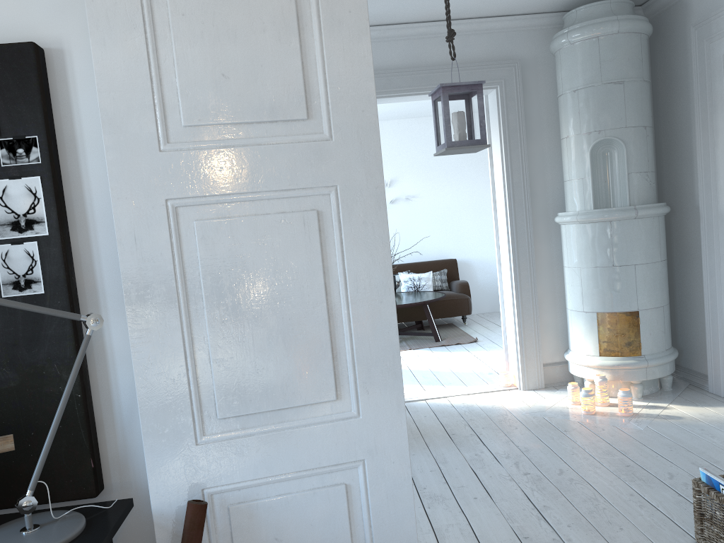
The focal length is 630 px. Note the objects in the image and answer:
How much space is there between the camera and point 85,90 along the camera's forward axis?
5.29ft

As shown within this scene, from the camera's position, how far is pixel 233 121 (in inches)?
59.8

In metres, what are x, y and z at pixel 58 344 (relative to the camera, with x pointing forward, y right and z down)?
(1.60, -0.77, 0.16)

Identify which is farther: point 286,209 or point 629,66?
point 629,66

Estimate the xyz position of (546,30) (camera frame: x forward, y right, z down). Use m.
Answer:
(4.72, 1.39, -1.90)

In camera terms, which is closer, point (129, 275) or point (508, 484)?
point (129, 275)

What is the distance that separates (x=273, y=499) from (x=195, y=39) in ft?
3.77

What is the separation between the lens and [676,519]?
270 centimetres

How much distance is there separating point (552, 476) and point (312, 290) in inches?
87.8

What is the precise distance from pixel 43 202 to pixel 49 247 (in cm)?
11

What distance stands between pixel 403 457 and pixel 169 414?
0.62 metres

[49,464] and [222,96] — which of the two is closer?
[222,96]

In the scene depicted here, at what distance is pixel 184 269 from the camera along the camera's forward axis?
152cm

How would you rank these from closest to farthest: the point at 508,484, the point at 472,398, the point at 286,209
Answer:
the point at 286,209
the point at 508,484
the point at 472,398

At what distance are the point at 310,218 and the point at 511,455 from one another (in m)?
2.51

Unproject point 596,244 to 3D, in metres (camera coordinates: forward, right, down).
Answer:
(4.32, 1.62, -0.27)

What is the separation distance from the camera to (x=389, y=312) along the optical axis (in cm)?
164

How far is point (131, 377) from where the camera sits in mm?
1679

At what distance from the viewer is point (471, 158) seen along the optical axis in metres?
8.74

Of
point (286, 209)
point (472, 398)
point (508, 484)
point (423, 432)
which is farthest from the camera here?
point (472, 398)

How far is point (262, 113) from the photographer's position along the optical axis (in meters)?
1.53

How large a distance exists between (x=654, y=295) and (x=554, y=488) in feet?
6.06

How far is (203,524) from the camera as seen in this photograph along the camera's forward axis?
4.91 feet
